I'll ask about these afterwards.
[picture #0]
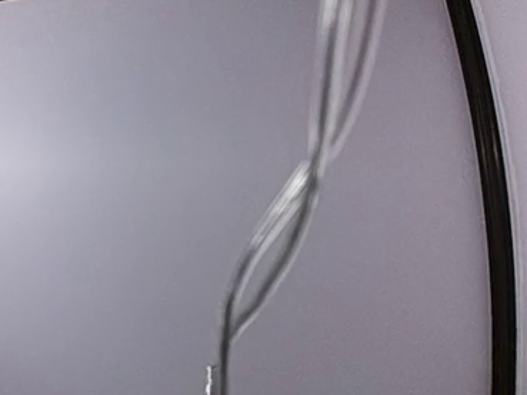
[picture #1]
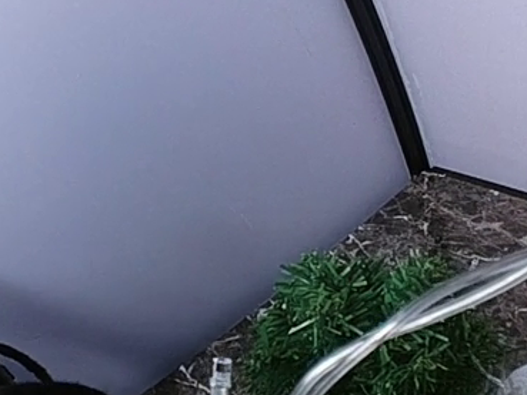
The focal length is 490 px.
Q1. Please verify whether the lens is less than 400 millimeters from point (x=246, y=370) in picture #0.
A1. No.

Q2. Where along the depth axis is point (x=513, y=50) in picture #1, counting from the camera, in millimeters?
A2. 558 millimeters.

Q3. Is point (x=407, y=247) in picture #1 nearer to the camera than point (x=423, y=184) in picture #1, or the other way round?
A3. Point (x=407, y=247) in picture #1.

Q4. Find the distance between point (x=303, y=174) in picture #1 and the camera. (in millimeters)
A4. 757 millimeters.

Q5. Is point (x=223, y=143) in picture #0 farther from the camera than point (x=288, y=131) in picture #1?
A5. No.

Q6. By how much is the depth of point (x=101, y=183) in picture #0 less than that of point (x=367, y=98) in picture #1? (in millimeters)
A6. 228 millimeters.

